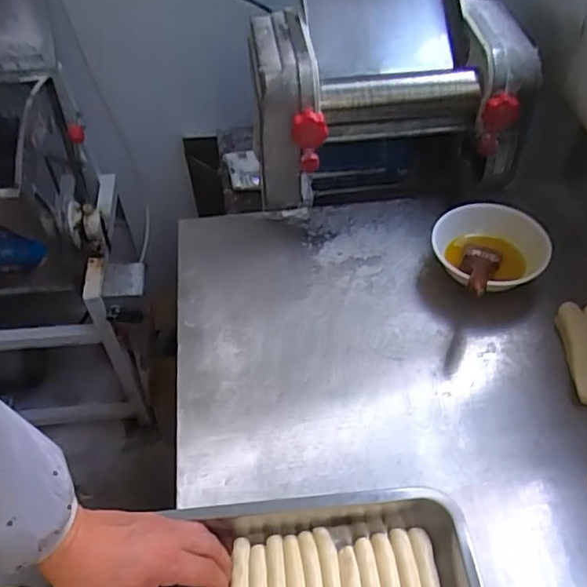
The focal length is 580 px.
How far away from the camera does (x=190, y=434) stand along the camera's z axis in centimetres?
61.5

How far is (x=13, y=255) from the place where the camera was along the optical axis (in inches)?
40.69

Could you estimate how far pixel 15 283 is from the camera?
1.119 m

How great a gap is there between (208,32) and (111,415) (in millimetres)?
917

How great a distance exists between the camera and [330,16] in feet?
2.941

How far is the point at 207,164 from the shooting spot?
143.1 centimetres

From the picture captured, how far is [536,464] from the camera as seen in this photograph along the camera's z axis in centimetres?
58.7

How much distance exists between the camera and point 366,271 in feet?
2.617

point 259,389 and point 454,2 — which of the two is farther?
point 454,2

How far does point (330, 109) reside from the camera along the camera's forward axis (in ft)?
2.637

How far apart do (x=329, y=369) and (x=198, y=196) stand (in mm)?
967

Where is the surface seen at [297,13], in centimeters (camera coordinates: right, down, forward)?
(0.7, -39.1, 88.4)

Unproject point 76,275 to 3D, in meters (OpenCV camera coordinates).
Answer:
(-0.411, -0.030, 1.118)

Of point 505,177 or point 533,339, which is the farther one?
point 505,177

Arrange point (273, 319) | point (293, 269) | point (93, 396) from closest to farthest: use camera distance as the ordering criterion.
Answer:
point (273, 319)
point (293, 269)
point (93, 396)

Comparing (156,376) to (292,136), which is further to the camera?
(156,376)

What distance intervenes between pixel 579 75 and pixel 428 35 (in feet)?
0.840

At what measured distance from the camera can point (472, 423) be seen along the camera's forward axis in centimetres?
62.6

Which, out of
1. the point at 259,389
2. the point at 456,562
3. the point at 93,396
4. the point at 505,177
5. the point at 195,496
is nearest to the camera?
the point at 456,562

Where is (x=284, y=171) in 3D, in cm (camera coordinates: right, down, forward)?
(-1.2, -16.5, 83.1)

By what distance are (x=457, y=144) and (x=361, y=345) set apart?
0.422 meters

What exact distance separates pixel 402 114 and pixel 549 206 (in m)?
0.381

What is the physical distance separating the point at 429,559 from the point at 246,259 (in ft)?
1.553
